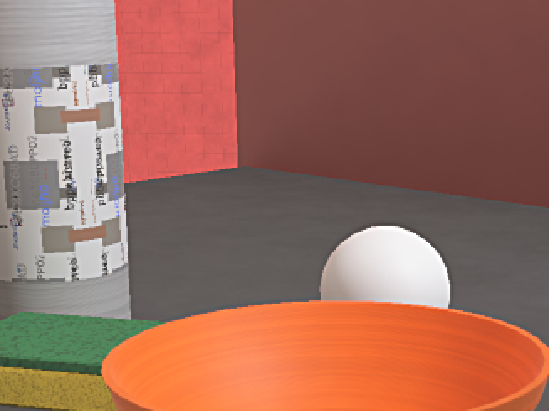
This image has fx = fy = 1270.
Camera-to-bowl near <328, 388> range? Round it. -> The bowl near <328, 388> is at a depth of 53 cm.
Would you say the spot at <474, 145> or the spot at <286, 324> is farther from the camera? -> Seen from the camera, of the spot at <474, 145> and the spot at <286, 324> the further one is the spot at <474, 145>.
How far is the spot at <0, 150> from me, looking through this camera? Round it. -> The spot at <0, 150> is at a depth of 66 cm.
